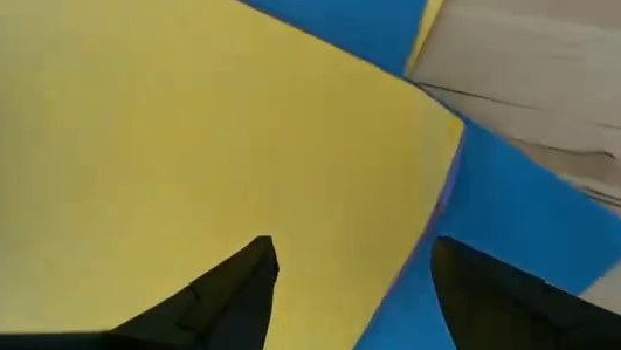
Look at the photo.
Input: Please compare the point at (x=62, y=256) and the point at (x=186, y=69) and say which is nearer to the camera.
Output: The point at (x=186, y=69), I think.
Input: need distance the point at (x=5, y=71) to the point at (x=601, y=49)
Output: roughly 25.3cm
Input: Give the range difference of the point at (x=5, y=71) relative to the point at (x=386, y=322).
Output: 4.3cm farther.
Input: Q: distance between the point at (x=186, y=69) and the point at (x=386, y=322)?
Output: Roughly 13.2cm.
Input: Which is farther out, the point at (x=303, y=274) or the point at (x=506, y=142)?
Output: The point at (x=303, y=274) is deeper.
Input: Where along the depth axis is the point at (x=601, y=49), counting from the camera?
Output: The depth is 11.5cm.
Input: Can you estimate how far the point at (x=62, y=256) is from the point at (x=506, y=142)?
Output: About 21.7cm apart.
